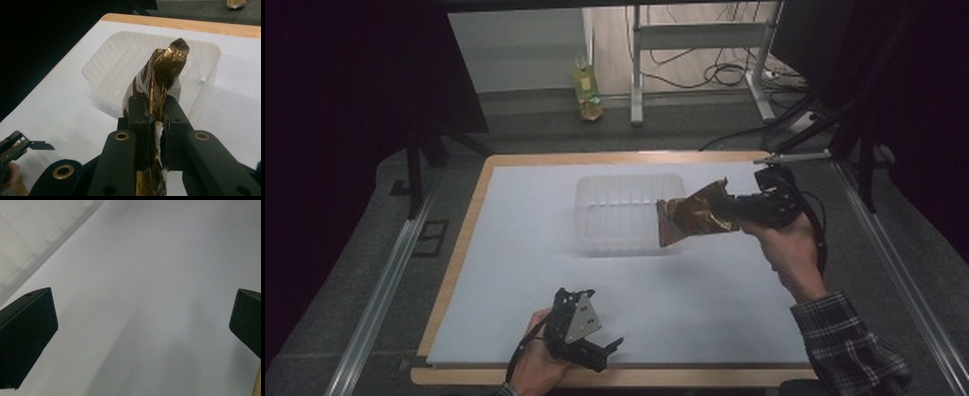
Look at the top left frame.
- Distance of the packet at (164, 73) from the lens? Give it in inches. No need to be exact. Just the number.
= 4
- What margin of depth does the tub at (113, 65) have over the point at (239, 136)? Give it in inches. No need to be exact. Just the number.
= 5
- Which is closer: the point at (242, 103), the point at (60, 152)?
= point at (242, 103)
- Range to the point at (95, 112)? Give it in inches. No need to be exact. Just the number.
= 16
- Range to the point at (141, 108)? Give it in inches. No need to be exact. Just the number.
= 4
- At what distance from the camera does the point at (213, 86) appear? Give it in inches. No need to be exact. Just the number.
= 12
